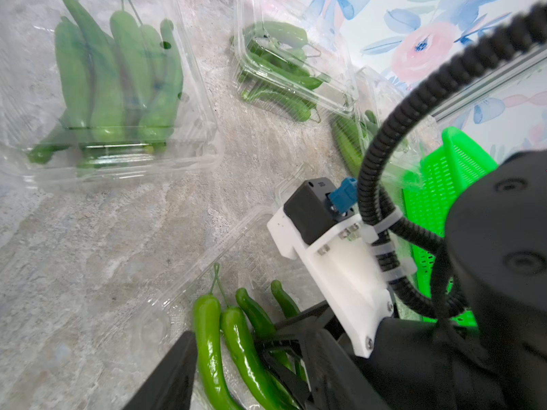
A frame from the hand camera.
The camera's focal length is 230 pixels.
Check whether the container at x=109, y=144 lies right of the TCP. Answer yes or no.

no

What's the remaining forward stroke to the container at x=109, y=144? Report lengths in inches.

about 4.0 in

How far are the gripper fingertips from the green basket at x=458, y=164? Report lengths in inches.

about 15.1 in

